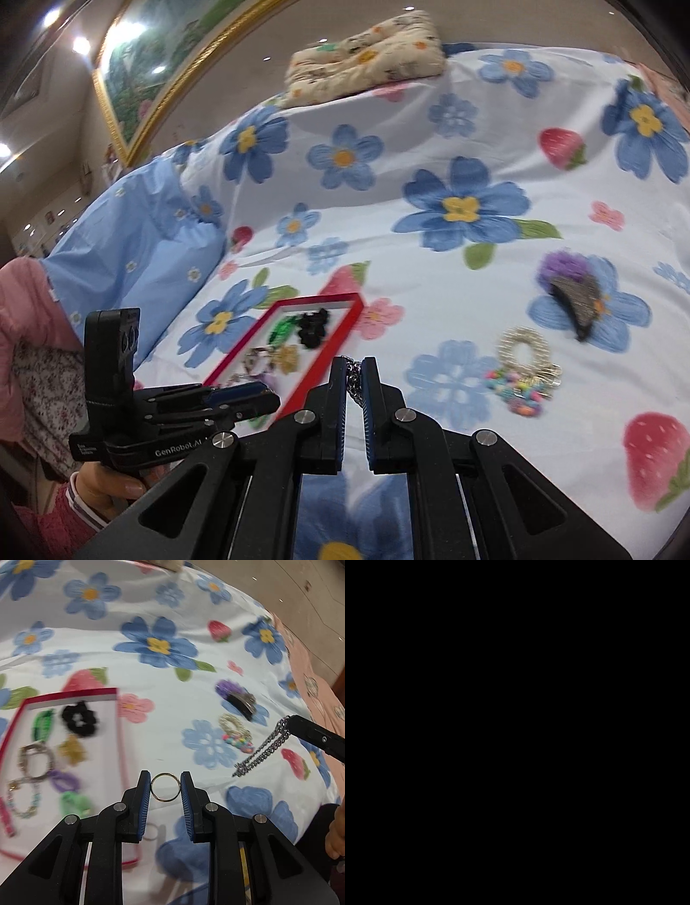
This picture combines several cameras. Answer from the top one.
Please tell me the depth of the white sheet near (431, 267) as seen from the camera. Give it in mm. 408
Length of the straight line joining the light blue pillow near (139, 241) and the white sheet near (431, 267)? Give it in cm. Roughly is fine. 100
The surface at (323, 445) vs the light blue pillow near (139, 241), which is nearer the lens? surface at (323, 445)
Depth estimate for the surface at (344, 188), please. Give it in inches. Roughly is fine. 24
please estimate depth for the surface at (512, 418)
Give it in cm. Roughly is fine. 19
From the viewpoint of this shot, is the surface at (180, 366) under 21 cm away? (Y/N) N
